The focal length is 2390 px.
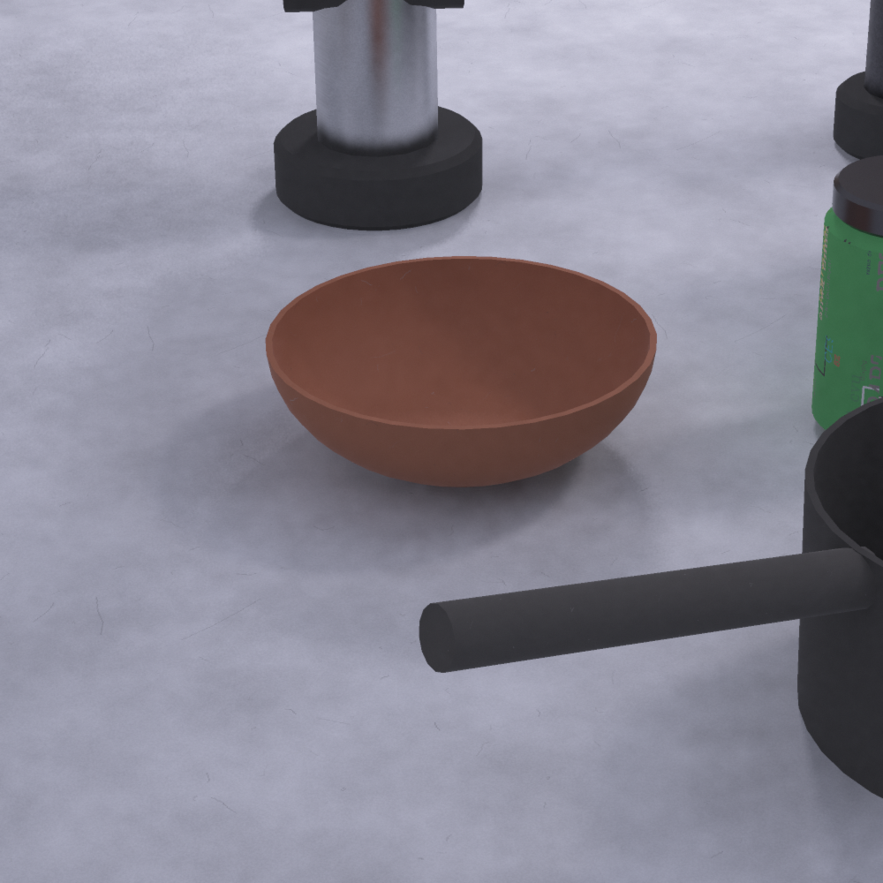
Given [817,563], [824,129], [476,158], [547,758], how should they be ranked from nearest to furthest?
[817,563] → [547,758] → [476,158] → [824,129]

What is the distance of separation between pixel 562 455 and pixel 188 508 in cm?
16.5

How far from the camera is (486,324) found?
1140mm

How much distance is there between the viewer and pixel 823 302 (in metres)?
1.06

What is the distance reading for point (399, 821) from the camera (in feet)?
2.77

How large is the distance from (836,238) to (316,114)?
1.362ft

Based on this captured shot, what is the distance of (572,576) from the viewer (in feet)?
3.24

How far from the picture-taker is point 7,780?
2.854 feet

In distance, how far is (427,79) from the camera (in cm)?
129.8

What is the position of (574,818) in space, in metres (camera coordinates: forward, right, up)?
(0.846, 0.047, -0.133)

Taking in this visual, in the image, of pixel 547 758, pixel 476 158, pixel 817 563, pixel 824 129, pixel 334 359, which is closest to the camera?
pixel 817 563

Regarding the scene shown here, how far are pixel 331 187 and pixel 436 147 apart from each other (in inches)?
2.58

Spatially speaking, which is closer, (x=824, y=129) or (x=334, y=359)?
(x=334, y=359)

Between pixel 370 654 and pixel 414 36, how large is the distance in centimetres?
45.5

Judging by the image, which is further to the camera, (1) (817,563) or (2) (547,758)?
(2) (547,758)

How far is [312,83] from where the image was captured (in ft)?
4.94

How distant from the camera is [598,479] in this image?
1058mm

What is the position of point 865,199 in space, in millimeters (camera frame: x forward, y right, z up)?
(1024, 182, 104)

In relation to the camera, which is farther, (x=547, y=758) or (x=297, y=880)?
(x=547, y=758)

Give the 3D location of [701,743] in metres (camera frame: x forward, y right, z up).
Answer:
(0.884, 0.096, -0.112)

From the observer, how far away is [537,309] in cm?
113.4

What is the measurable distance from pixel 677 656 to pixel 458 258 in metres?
0.28

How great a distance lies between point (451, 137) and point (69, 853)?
601mm
